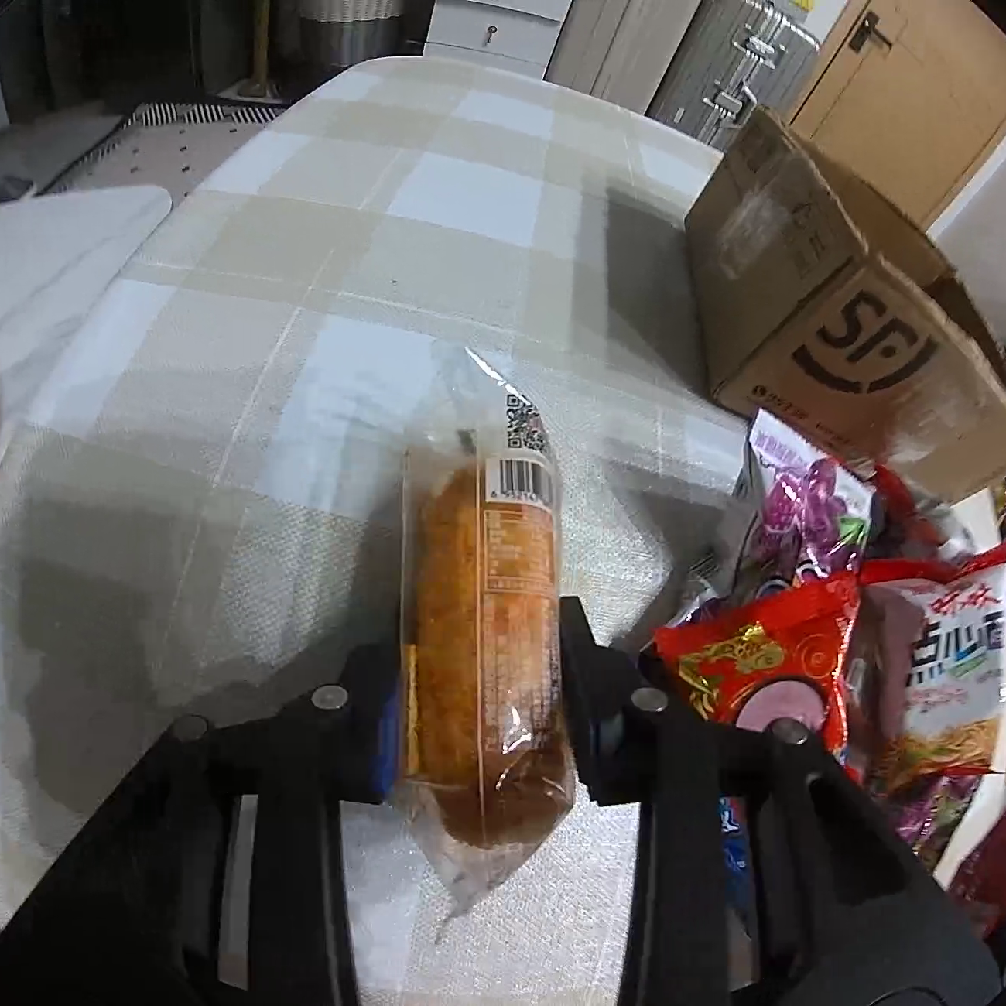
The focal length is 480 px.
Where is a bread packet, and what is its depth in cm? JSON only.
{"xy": [484, 787], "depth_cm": 7.6}
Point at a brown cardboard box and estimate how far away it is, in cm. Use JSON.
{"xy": [836, 323], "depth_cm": 12.8}
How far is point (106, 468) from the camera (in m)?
0.12
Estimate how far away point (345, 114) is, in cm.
23.5
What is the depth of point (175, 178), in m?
0.79
